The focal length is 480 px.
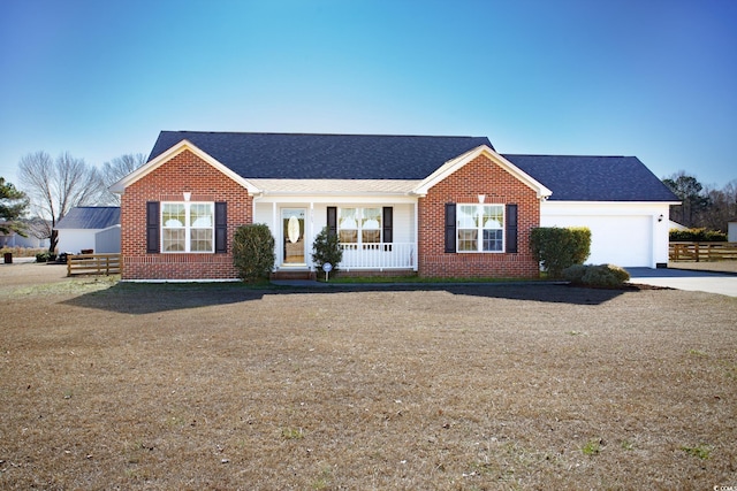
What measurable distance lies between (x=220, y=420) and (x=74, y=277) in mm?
19547

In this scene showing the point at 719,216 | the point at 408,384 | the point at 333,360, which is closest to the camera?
the point at 408,384

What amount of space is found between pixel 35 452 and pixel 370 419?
268 cm

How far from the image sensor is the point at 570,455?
3693 millimetres

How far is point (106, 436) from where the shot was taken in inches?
159

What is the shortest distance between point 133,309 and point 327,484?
905 centimetres

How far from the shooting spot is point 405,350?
23.1 ft

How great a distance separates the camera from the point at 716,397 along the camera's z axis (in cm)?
501

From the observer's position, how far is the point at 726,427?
4.22 meters

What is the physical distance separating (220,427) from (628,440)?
3426mm

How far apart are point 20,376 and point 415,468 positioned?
500cm

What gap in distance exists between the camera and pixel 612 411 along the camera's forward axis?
15.2ft

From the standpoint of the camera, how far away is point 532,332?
326 inches

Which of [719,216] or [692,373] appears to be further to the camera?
[719,216]

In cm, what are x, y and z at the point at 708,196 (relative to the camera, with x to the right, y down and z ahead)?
(4483, -652, 6381)

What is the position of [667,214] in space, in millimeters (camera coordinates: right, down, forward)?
(14403, -1499, 23344)

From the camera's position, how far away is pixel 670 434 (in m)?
4.09

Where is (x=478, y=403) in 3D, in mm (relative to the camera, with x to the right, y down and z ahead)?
(1095, 1570, 4820)

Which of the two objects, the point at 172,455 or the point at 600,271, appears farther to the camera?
the point at 600,271

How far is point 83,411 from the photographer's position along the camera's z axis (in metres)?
4.62

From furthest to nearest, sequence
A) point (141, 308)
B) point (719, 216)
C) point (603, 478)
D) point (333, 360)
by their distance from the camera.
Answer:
point (719, 216), point (141, 308), point (333, 360), point (603, 478)

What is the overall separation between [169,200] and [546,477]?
1573cm

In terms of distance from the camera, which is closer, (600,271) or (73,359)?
(73,359)
